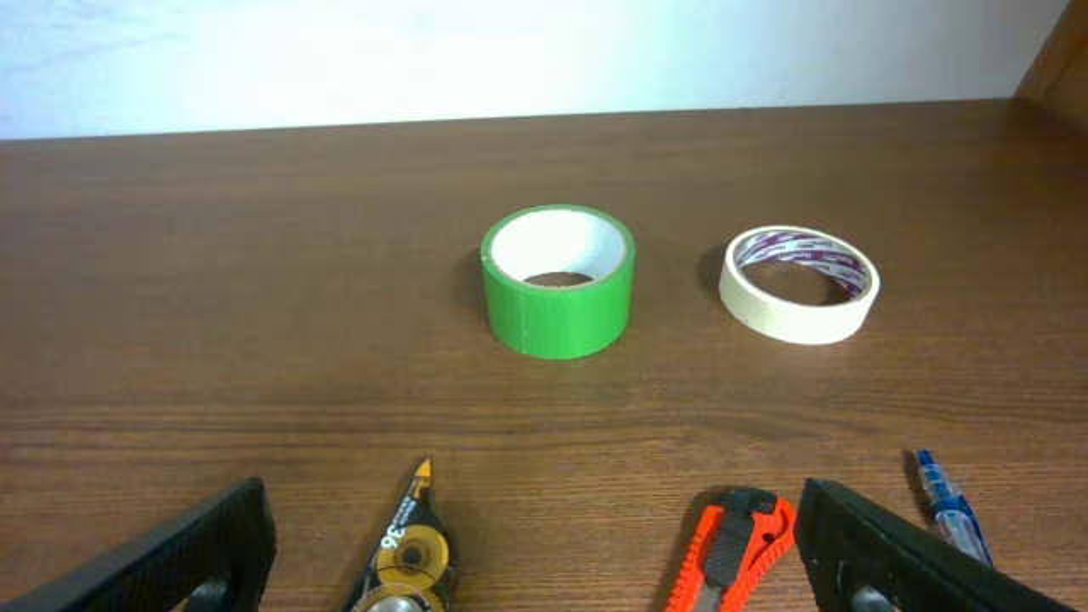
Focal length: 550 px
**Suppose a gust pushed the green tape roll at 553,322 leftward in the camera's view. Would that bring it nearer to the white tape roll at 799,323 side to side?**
No.

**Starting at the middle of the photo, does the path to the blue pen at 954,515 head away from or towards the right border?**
Towards.

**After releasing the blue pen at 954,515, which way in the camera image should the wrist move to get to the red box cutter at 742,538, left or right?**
Left.

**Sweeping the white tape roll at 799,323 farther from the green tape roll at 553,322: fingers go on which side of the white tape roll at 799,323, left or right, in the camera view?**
Left.

